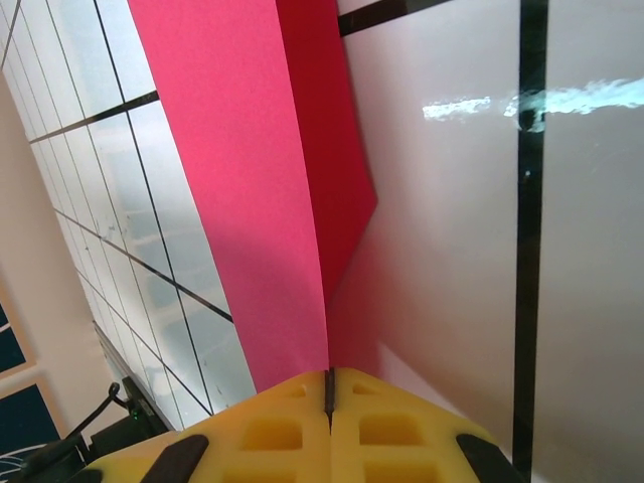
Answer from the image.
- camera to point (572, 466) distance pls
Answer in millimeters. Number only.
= 74
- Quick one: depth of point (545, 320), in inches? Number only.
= 2.7
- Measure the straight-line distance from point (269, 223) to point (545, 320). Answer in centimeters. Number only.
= 7.7
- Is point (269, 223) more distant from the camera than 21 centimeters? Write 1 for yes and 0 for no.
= 0
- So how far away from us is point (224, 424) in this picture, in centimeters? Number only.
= 6.7
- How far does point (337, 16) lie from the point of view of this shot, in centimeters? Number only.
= 8.1
